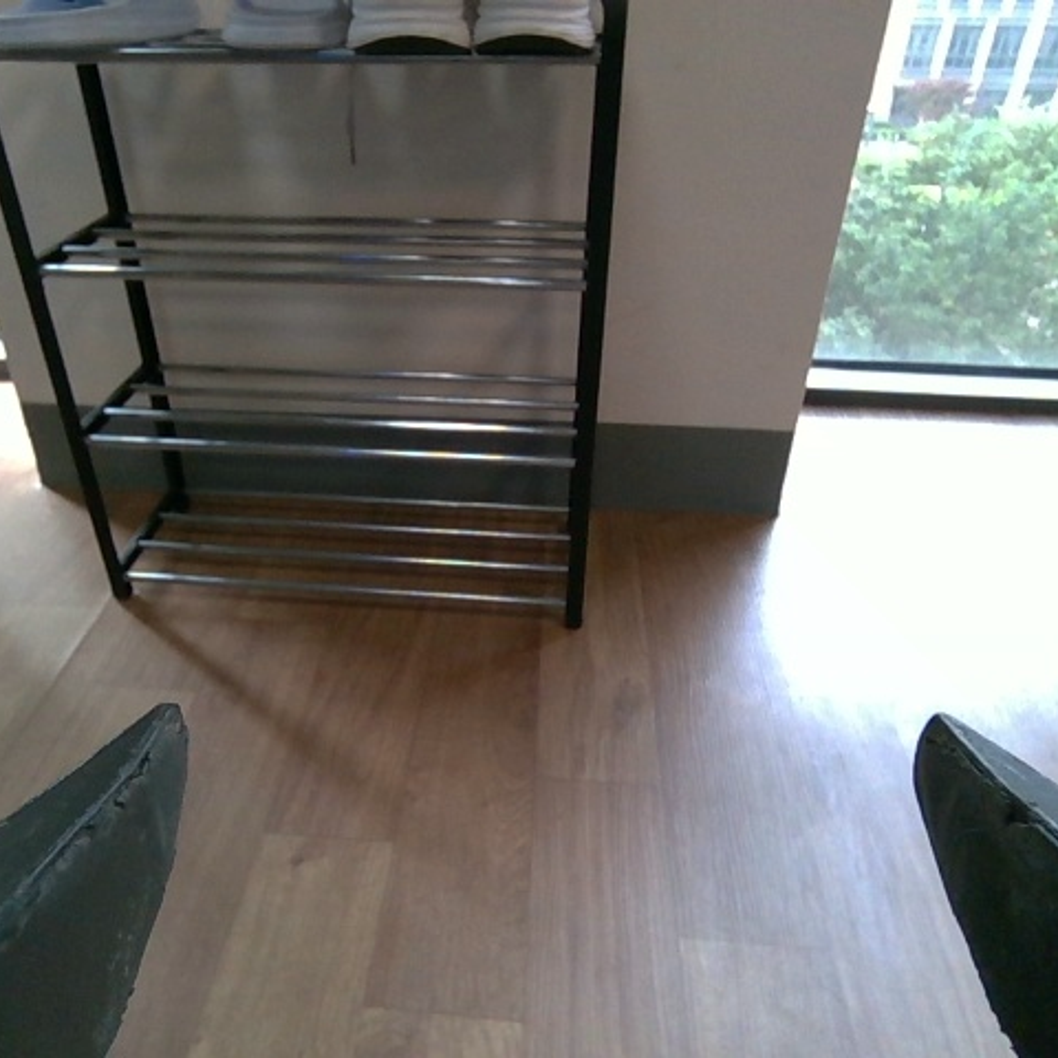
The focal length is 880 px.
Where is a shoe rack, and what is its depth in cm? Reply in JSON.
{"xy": [395, 541], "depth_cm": 105.8}
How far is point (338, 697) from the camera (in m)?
0.827
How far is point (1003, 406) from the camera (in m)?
1.354
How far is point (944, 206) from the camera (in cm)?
123.6
